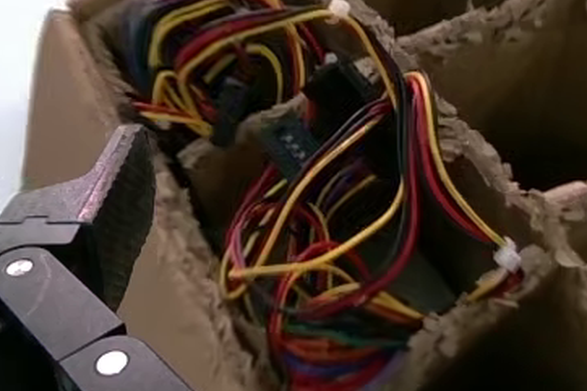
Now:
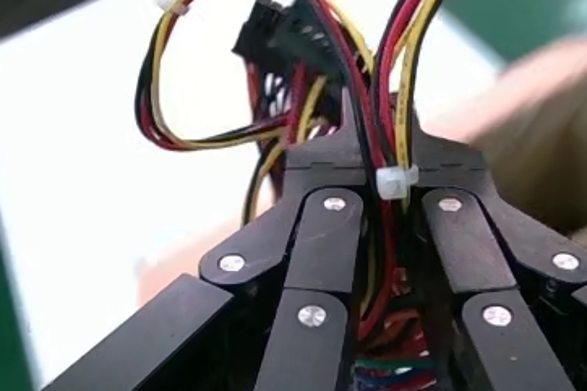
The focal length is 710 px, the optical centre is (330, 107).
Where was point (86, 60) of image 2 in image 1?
out of view
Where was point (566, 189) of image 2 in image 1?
out of view
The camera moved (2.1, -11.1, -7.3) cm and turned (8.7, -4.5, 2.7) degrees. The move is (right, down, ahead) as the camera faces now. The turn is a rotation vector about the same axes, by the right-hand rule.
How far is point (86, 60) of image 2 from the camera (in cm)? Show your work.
In image 1: out of view, so can't triangulate
Estimated depth ≈ 99.0 cm
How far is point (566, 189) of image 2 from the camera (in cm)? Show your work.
In image 1: out of view, so can't triangulate
Estimated depth ≈ 45.7 cm
